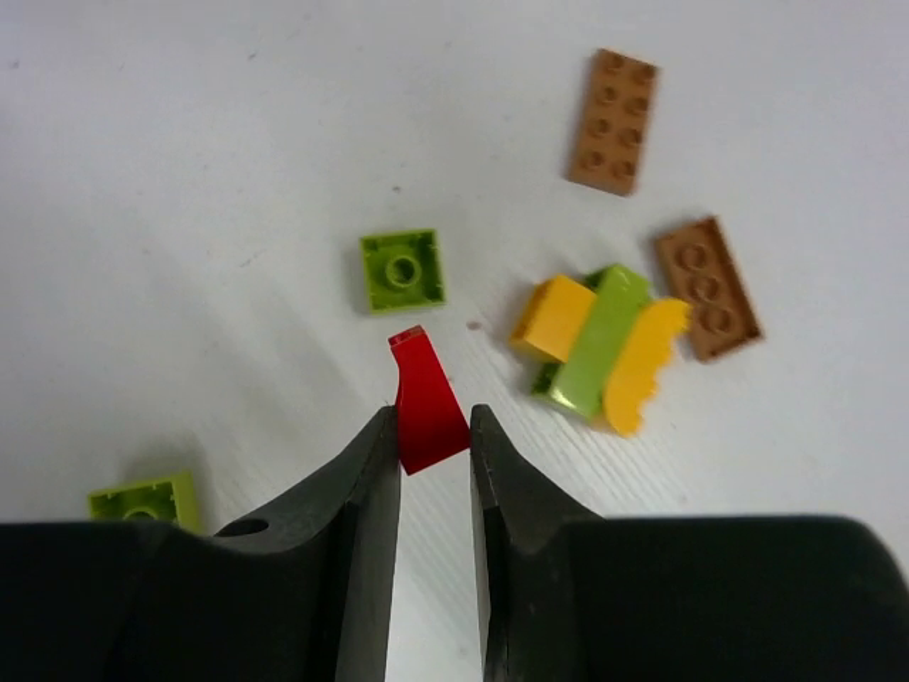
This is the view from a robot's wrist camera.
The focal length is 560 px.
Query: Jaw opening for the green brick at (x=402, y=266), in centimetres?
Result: 3.0 cm
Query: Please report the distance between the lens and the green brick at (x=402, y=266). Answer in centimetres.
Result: 23.3 cm
